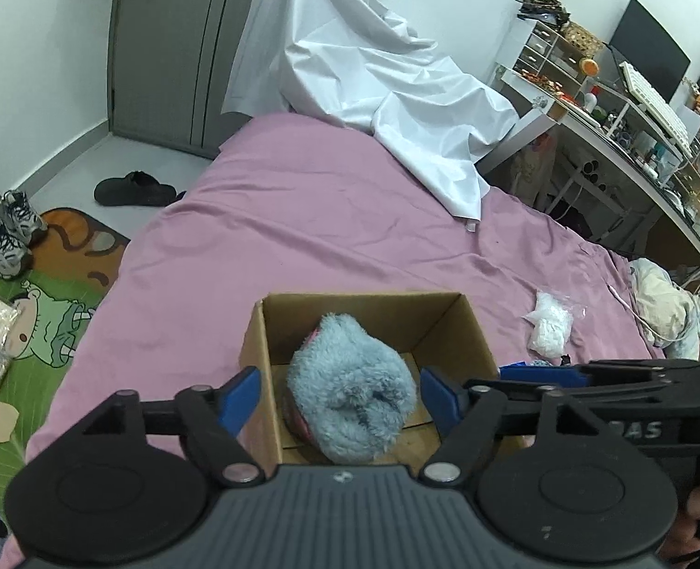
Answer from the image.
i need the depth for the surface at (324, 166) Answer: 49.9 cm
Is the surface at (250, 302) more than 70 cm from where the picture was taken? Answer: no
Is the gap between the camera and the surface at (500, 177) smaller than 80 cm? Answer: no
